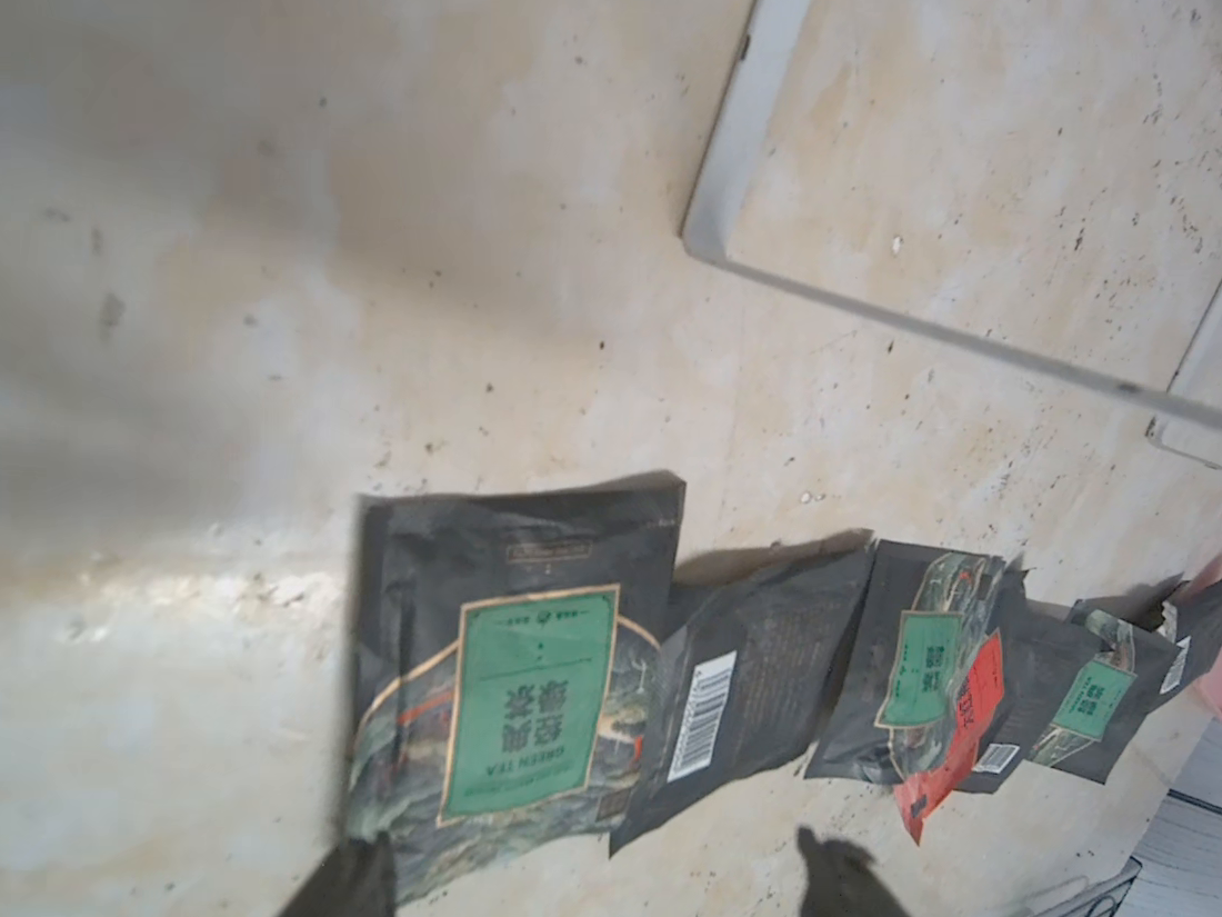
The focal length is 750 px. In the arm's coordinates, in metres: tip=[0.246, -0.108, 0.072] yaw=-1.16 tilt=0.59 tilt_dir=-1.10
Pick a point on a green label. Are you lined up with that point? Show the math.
Green label: at (533, 669)
Going straight down, the gripper lands at: (397, 608)
Offset right in the image ~ 0.028 m
Offset up in the image ~ -0.025 m
Image right, in the arm's axes = (cos(yaw), sin(yaw)) = (cos(-1.16), sin(-1.16)) = (0.399, -0.917)
Image up, in the arm's axes = (-sin(yaw), cos(yaw)) = (0.917, 0.399)
Move = offset right * image right + offset up * image up = 0.028 * (0.399, -0.917) + (-0.025) * (0.917, 0.399) = (-0.012, -0.036) m
New position = tip + move = (0.246, -0.108) + (-0.012, -0.036) = (0.234, -0.144) m
Distance to move = sqrt((-0.012)**2 + (-0.036)**2) = 0.038 m
Lined up (within 0.02 m)? 0.038 >= 0.02, so no
